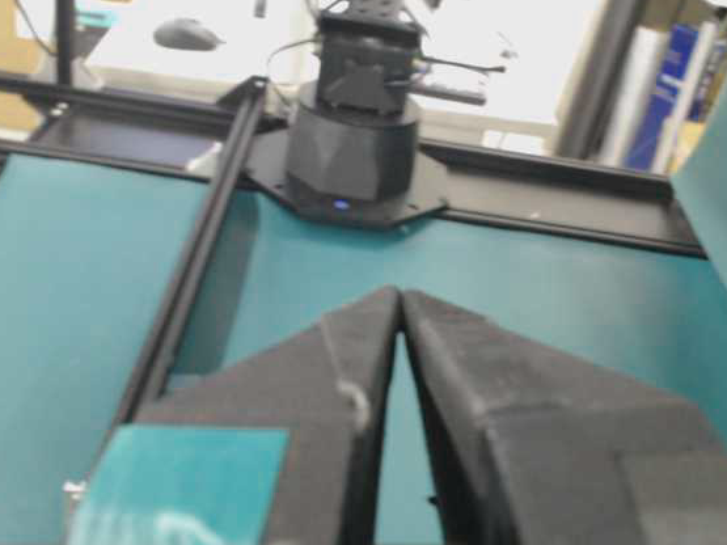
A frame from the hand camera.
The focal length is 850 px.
Please report the distance between the lens and pixel (177, 202). No need to be exact. Use a full sentence. Answer: The distance from the camera to pixel (177, 202) comes out to 780 millimeters.
Which is nearest the camera out of pixel (504, 180) and pixel (155, 239)? Use a full sentence. Answer: Of pixel (155, 239) and pixel (504, 180), the one nearer the lens is pixel (155, 239).
Figure out the depth difference between pixel (108, 16) and the closer pixel (470, 117)
No need to be exact. Use a full sentence. Answer: Behind pixel (470, 117), at a greater camera distance, sits pixel (108, 16), by 1197 millimeters.
how far is it pixel (155, 239) to pixel (177, 202)
No need to be exact. Use a full sentence. Answer: The estimated distance from pixel (177, 202) to pixel (155, 239) is 69 millimeters.
Pixel (278, 320) or pixel (279, 218), farther from camera? Use a full sentence. Answer: Of pixel (278, 320) and pixel (279, 218), the one with the larger depth is pixel (279, 218).
